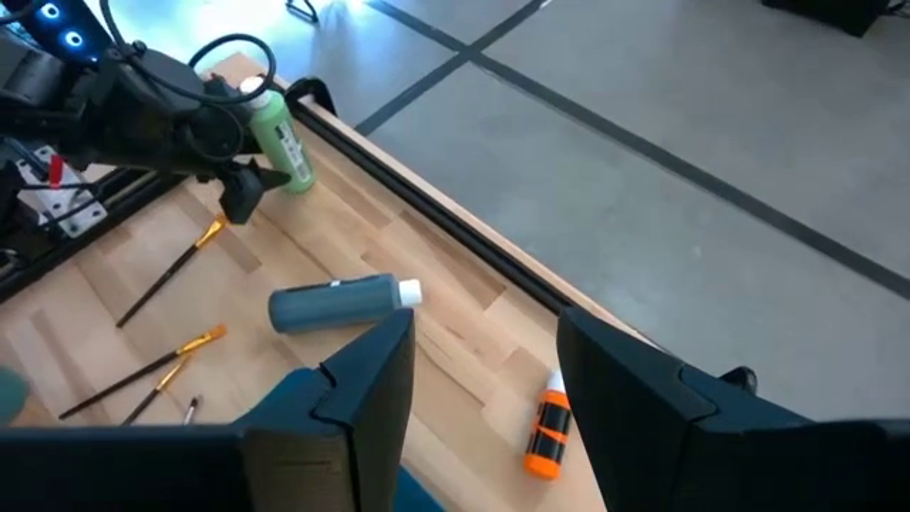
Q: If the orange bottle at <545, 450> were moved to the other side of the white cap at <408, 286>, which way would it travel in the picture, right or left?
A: left
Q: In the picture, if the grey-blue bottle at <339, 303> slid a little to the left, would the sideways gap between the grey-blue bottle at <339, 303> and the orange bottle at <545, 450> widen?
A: yes
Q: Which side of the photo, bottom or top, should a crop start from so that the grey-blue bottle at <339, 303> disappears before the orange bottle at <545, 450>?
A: top
